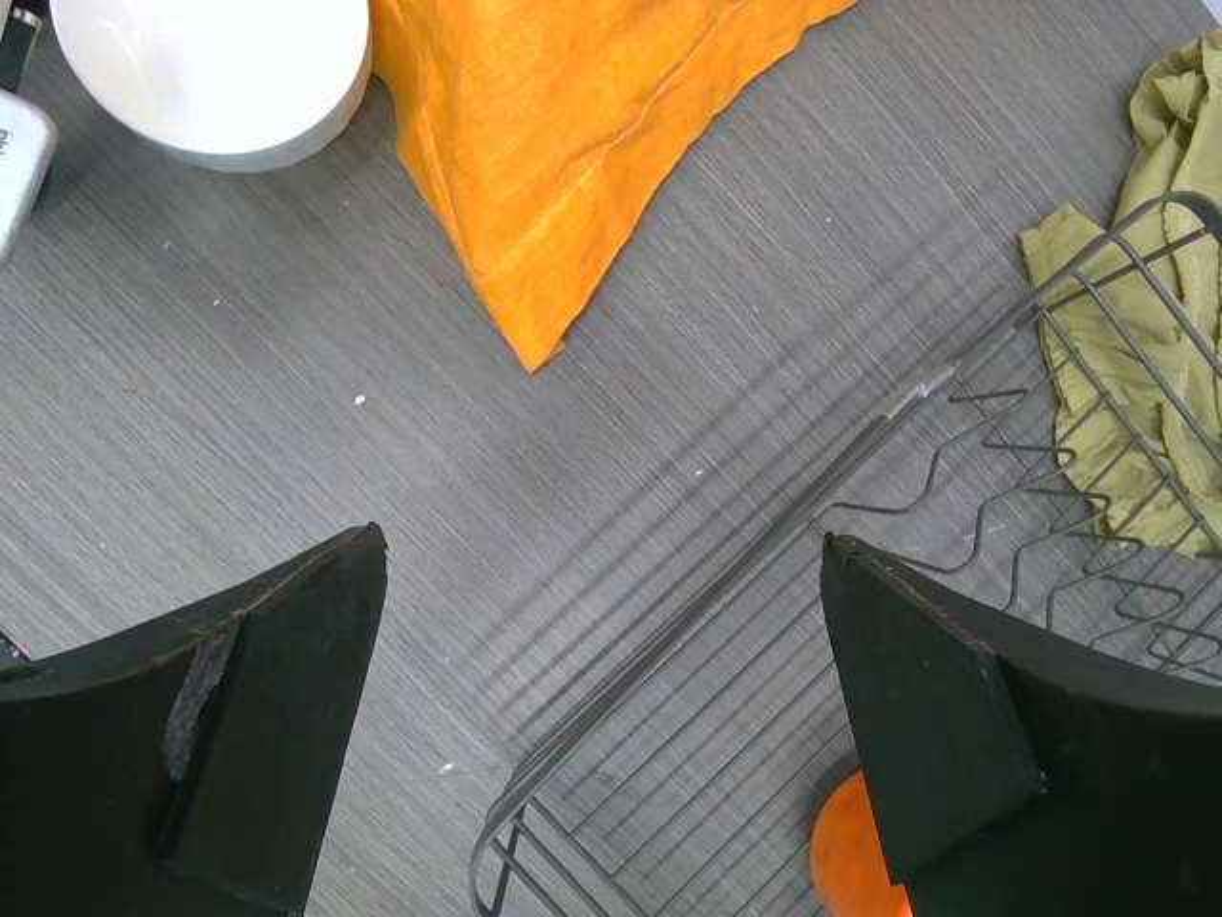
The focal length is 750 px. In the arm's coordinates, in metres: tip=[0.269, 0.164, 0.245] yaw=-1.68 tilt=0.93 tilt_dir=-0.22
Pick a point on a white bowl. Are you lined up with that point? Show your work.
White bowl: pixel (235, 85)
Where the gripper would land, going straight down: (538, 514)
Offset right in the picture ≈ -0.126 m
Offset up in the picture ≈ 0.171 m
Picture right, in the arm's axes = (cos(yaw), sin(yaw)) = (cos(-1.68), sin(-1.68)) = (-0.109, -0.994)
Picture up, in the arm's axes = (-sin(yaw), cos(yaw)) = (0.994, -0.109)
Move = offset right · picture right + offset up · picture up = -0.126 · (-0.109, -0.994) + 0.171 · (0.994, -0.109) = (0.184, 0.107) m
New position = tip + move = (0.269, 0.164) + (0.184, 0.107) = (0.453, 0.271) m
Length of the move = √(0.184² + 0.107²) = 0.213 m
Lined up (within 0.02 m)? 0.213 ≥ 0.02, so no
